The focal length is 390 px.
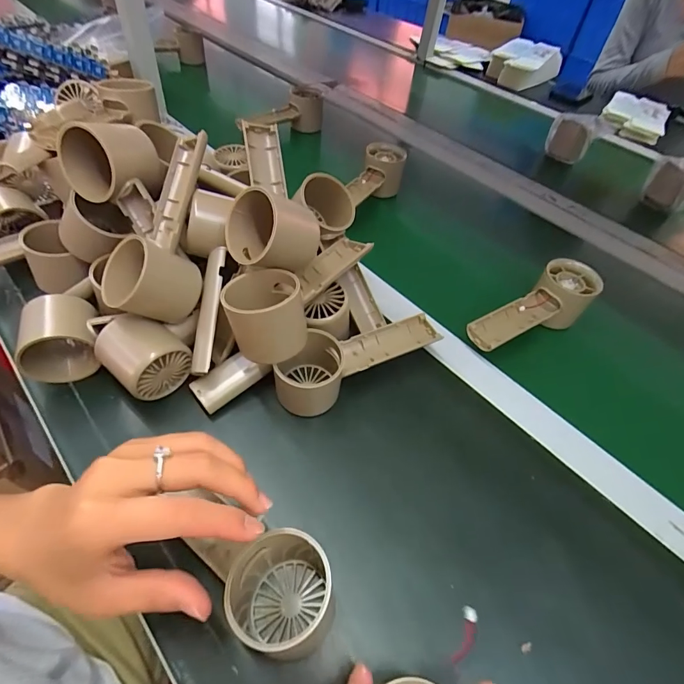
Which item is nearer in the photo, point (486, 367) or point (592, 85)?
point (486, 367)

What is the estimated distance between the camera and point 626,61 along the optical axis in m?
1.09

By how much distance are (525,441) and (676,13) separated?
129.2 centimetres

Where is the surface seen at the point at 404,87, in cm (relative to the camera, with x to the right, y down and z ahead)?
(20.4, -83.1, 128.9)

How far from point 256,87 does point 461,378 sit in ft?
3.13

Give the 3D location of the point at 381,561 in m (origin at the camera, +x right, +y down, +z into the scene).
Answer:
(0.028, 0.158, 0.284)

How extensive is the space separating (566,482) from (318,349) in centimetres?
23.1

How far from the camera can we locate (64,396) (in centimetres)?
33.2

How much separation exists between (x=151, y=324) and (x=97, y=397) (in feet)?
0.27

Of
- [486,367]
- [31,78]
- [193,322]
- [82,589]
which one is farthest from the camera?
[31,78]

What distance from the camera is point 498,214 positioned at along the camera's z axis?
598 millimetres

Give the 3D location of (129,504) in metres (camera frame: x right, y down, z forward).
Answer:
(-0.097, 0.074, 0.180)

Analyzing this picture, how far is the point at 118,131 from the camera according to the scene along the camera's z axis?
0.33 metres

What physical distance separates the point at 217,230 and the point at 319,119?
0.45 metres

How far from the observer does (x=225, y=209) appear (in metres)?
0.34

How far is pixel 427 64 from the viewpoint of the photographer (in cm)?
104.2

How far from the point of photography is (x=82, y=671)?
0.32 meters

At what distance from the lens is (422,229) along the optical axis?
61.2cm

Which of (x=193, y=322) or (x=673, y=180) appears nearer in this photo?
(x=193, y=322)

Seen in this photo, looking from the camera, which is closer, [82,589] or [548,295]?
[82,589]

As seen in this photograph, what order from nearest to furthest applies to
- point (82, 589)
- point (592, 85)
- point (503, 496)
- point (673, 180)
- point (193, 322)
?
1. point (82, 589)
2. point (503, 496)
3. point (193, 322)
4. point (673, 180)
5. point (592, 85)

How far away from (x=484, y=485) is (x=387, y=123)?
2.313 feet

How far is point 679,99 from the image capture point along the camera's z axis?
107.6 centimetres
